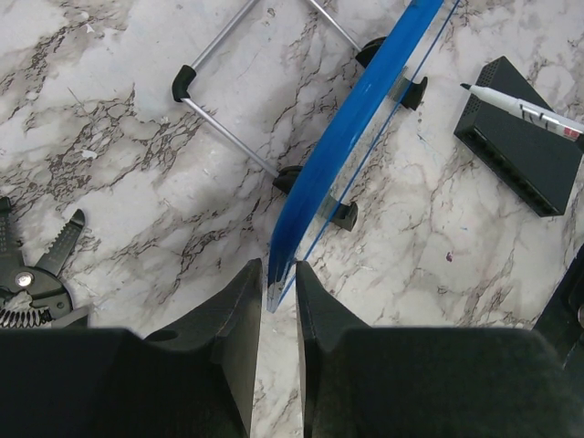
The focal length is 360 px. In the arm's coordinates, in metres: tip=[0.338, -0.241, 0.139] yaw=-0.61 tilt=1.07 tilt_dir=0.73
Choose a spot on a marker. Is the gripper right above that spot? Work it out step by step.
Marker: pixel (538, 116)
Where the gripper would land: (219, 272)
Error right in the picture ≈ 0.169 m
Error up in the picture ≈ 0.096 m
Picture right, in the arm's axes = (cos(yaw), sin(yaw)) = (cos(-0.61), sin(-0.61)) = (0.820, -0.573)
Picture up, in the arm's axes = (-sin(yaw), cos(yaw)) = (0.573, 0.820)
Move = error right * picture right + error up * picture up = 0.169 * (0.820, -0.573) + 0.096 * (0.573, 0.820) = (0.194, -0.018) m
Goal = tip + move = (0.338, -0.241) + (0.194, -0.018) = (0.532, -0.259) m
Distance to move = sqrt(0.194^2 + (-0.018)^2) = 0.195 m
Lined up (within 0.02 m)? 0.195 >= 0.02, so no
